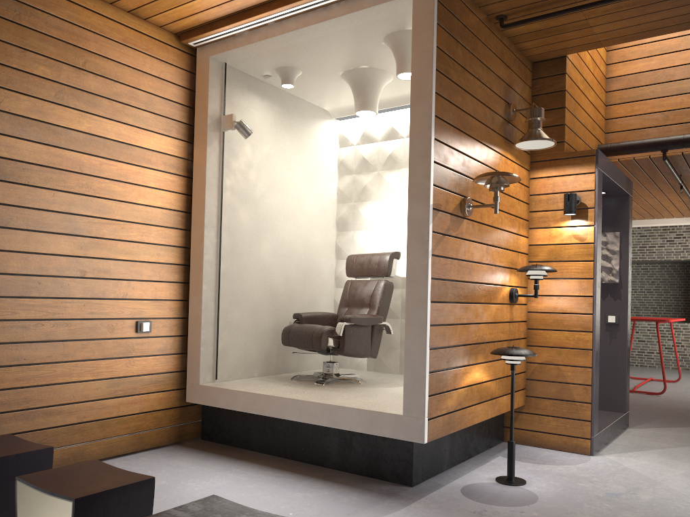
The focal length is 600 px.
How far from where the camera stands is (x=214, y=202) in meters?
4.58

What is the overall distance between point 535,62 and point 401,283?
2.14 m

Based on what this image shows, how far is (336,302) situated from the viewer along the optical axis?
5.78 m

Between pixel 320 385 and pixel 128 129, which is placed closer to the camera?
pixel 128 129

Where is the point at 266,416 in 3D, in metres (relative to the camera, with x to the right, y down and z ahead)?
(-0.56, 1.14, 4.27)

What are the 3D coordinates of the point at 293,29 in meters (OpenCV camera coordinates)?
(-0.35, -1.53, 4.12)

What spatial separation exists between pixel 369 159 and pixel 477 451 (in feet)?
9.20

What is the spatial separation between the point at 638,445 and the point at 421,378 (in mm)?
2575

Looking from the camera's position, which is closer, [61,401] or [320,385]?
[61,401]

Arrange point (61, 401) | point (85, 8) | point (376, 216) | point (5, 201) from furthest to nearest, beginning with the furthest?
point (376, 216) → point (85, 8) → point (61, 401) → point (5, 201)

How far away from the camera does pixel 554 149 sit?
4773 millimetres

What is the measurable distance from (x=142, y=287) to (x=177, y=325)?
1.38 ft

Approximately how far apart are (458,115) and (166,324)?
252cm

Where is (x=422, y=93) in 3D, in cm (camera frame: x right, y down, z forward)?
(45, -94, 351)

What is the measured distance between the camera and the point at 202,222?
4.51 m

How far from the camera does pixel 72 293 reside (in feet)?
12.5

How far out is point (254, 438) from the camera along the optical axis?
4.32 m

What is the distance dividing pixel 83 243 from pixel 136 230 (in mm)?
414

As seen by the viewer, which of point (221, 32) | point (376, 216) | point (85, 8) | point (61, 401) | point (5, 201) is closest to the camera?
point (5, 201)

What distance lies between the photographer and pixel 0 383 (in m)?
3.44

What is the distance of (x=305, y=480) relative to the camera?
12.0ft

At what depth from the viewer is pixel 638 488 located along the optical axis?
3651mm

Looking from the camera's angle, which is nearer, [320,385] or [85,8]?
[85,8]
